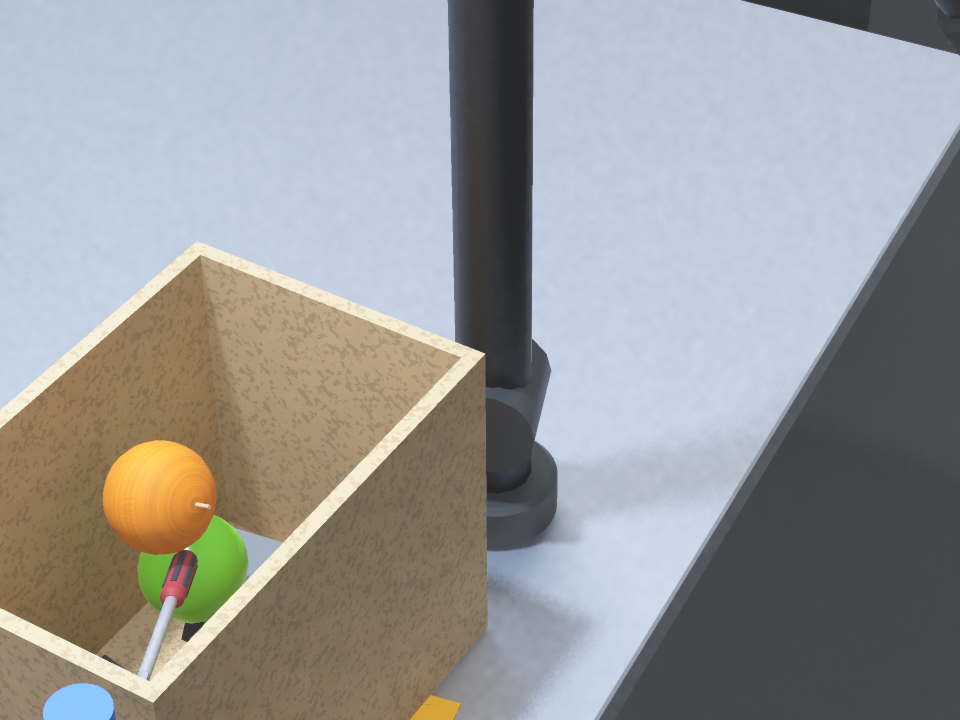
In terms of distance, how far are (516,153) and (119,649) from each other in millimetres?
394

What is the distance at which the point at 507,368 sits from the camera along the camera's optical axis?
4.660 feet

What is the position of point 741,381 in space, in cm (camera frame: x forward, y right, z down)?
(162.1, 18.1, 1.5)

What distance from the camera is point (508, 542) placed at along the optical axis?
149.1 centimetres

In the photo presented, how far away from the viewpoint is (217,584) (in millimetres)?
1309

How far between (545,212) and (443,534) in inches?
19.28

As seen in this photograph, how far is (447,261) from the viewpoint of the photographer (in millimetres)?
1727

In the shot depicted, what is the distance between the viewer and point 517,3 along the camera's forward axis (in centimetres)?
125.9

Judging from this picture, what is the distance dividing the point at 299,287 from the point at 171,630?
9.56 inches

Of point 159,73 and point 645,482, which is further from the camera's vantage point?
point 159,73

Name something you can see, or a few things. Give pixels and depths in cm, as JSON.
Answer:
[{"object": "screwdriver", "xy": [171, 601], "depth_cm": 125.3}]

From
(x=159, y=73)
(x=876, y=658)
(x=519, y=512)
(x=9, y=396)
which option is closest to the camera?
(x=519, y=512)

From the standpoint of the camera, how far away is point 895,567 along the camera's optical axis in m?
2.659

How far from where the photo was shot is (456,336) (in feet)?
4.673

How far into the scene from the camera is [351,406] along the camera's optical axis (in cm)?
137.6

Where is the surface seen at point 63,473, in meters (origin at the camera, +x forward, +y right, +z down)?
(1.325, -0.236, 0.064)

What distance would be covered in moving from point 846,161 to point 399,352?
61.4 centimetres

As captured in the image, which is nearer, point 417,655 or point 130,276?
point 417,655
